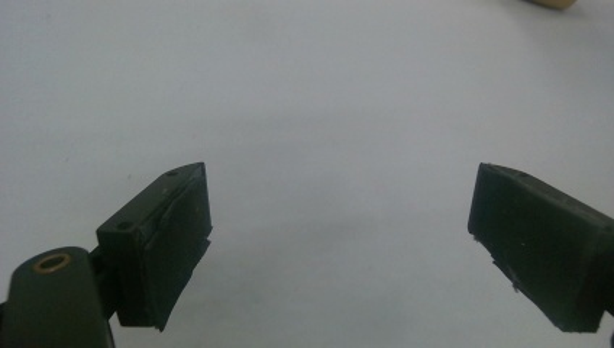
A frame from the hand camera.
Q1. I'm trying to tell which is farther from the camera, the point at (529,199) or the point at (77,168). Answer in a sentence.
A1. It would be the point at (77,168).

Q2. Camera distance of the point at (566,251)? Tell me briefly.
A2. Estimated at 2.7 inches.

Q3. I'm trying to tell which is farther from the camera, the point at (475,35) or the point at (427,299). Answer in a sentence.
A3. The point at (475,35) is the farther one.

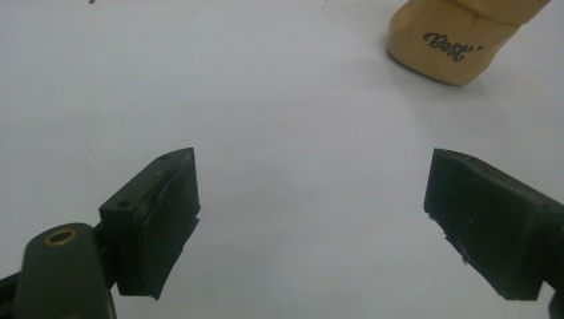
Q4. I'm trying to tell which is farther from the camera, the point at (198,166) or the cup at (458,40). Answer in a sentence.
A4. It would be the cup at (458,40).

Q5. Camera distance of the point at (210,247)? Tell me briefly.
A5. Estimated at 5.5 inches.

